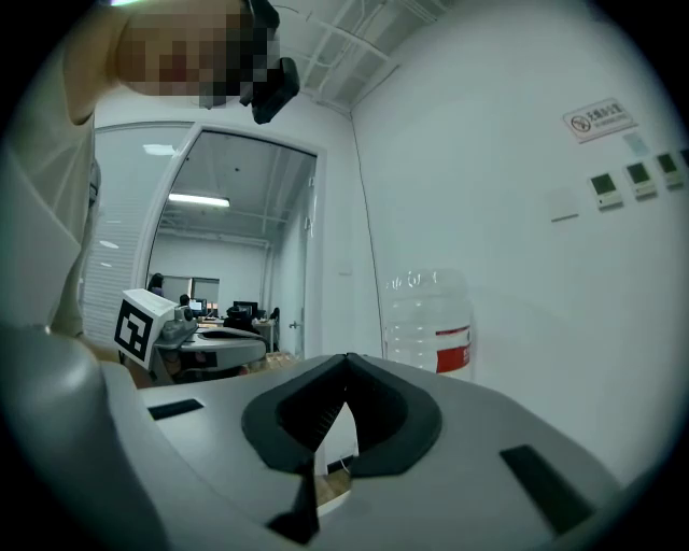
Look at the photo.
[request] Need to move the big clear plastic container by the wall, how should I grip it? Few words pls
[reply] gently, so the thin plastic doesn't crumple
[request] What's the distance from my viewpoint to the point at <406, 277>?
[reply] about 41.4 centimeters
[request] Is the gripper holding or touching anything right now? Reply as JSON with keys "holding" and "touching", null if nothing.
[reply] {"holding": null, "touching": null}
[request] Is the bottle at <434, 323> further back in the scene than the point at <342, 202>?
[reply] nope
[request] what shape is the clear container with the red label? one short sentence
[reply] It's roughly cylindrical with ridged sides.
